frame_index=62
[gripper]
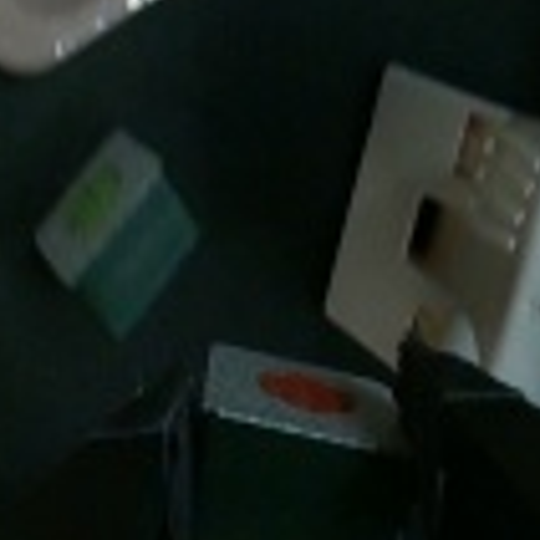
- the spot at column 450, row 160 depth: 25.6 centimeters
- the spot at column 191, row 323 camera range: 27.3 centimeters
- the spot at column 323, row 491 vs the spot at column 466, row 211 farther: the spot at column 466, row 211
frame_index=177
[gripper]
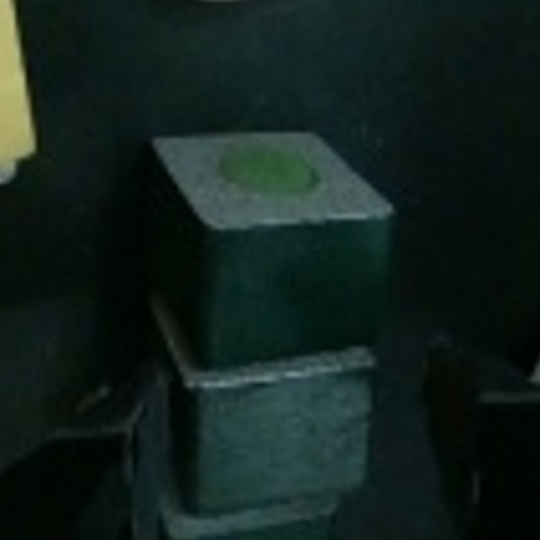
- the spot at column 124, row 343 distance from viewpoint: 16.3 centimeters
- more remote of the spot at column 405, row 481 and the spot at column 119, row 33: the spot at column 405, row 481
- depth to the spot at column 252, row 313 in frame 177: 13.1 centimeters
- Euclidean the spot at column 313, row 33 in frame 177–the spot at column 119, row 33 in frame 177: 4.0 centimeters
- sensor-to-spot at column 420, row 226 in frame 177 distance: 18.6 centimeters
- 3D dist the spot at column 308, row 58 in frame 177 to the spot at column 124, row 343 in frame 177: 5.7 centimeters
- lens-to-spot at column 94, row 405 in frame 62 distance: 26.1 centimeters
